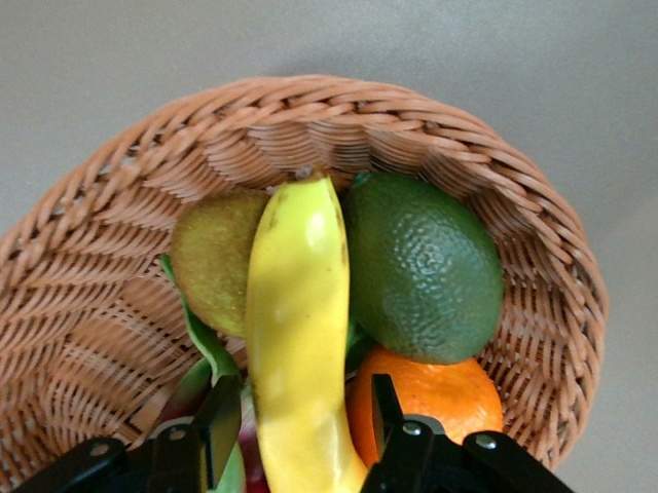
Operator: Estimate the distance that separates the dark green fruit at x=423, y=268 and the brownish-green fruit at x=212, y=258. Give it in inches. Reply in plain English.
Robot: Roughly 3.1 inches in a straight line.
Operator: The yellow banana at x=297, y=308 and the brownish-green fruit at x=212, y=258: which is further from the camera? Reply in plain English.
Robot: Farther: the brownish-green fruit
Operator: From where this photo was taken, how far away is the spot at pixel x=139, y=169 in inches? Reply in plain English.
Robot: Estimated at 5.3 inches.
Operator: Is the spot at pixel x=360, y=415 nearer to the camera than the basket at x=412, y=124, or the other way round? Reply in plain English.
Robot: The basket at x=412, y=124 is closer.
